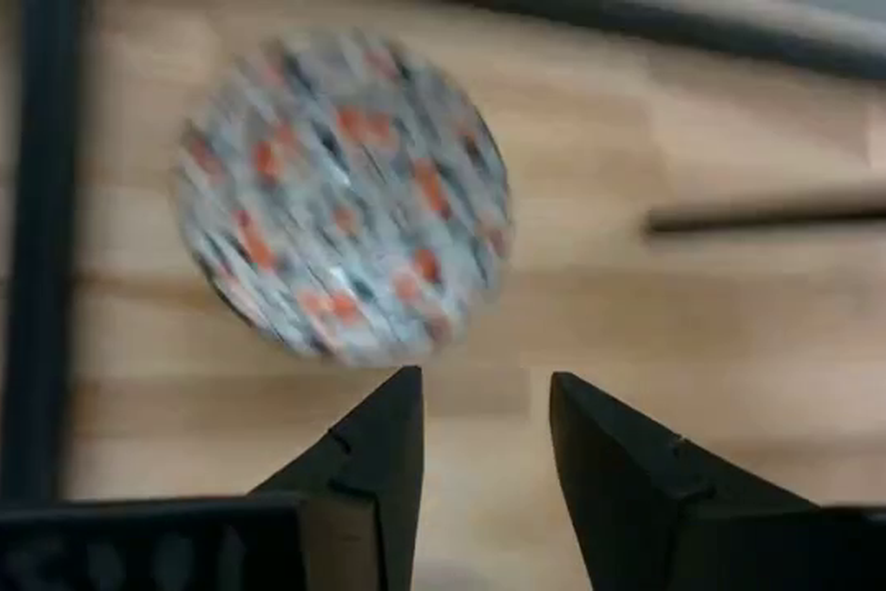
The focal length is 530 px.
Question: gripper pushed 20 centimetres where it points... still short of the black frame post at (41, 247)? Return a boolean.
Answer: False

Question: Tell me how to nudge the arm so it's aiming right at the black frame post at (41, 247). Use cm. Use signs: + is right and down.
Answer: (-16.9, -0.5)

